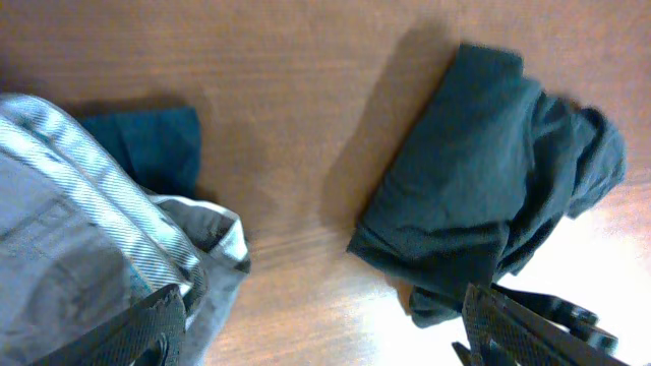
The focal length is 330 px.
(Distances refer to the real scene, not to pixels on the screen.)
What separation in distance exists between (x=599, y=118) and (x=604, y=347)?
0.224 metres

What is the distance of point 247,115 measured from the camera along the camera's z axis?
0.295 metres

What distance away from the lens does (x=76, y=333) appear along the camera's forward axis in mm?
215

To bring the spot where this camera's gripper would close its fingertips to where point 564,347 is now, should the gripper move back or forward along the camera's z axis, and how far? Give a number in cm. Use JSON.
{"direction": "back", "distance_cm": 3.6}

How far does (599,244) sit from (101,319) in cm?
56.0

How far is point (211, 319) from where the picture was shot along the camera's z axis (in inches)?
10.06

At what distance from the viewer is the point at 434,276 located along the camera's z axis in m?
0.293

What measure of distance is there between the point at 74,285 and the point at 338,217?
0.218m

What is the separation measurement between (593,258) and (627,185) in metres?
0.105

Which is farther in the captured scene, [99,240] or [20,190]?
[99,240]

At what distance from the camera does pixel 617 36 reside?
1.234ft

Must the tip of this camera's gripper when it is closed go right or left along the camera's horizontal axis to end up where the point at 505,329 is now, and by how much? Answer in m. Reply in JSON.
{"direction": "right", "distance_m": 0.042}

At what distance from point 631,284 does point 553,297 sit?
0.326 metres

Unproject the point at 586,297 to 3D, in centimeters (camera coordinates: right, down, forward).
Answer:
(35.9, 15.7, 45.1)

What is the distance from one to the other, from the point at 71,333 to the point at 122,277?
1.91 inches

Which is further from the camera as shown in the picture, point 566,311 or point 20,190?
point 566,311

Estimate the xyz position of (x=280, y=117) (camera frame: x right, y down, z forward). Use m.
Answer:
(-0.042, -0.061, 0.303)

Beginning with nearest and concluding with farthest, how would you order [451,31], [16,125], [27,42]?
1. [16,125]
2. [27,42]
3. [451,31]

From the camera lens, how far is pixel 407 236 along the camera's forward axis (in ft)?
0.964

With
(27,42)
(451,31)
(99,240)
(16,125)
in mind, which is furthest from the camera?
(451,31)

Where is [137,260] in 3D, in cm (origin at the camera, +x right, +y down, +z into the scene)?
(-12.8, 5.2, 22.3)

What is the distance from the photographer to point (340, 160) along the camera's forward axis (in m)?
0.326

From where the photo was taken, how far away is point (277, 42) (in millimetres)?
289

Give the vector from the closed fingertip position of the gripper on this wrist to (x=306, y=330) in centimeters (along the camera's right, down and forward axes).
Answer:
(-2.1, 12.6, 26.1)

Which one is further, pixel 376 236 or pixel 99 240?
pixel 376 236

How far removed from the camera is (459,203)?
0.971 feet

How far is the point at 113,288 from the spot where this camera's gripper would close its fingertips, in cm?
19.0
